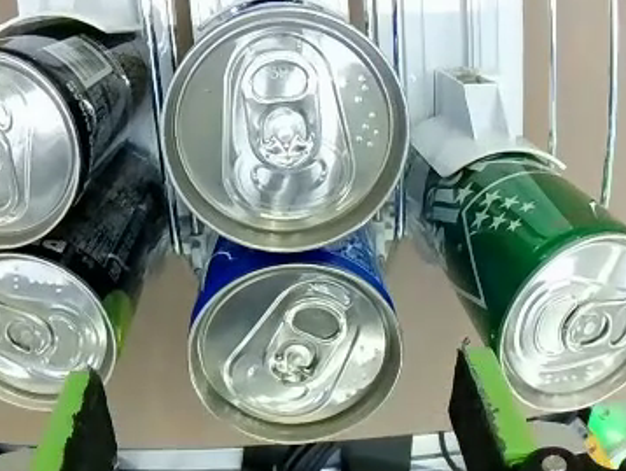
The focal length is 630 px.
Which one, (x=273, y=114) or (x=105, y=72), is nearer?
(x=273, y=114)

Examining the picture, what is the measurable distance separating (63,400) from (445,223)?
0.429ft

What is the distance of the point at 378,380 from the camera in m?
0.153

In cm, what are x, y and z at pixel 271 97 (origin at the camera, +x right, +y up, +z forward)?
(-0.8, 2.8, 12.5)

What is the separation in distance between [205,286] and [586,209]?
103 mm

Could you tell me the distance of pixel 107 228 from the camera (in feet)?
0.610

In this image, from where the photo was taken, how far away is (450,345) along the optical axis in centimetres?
32.0

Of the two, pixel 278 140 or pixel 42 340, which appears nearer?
pixel 278 140

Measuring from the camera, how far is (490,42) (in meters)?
0.255

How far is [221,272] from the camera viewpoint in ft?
0.484

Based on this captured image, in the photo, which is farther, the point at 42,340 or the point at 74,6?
the point at 74,6

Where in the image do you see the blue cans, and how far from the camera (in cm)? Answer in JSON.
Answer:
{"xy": [294, 352], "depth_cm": 14.8}

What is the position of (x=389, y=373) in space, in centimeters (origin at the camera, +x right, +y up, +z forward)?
(1.9, -3.4, 15.3)

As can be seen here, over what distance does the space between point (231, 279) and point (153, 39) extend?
143 millimetres

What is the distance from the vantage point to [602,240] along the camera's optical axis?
0.473 ft

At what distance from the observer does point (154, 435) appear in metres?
0.331

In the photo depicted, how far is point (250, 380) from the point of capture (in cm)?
15.1

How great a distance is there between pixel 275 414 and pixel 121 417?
202 mm
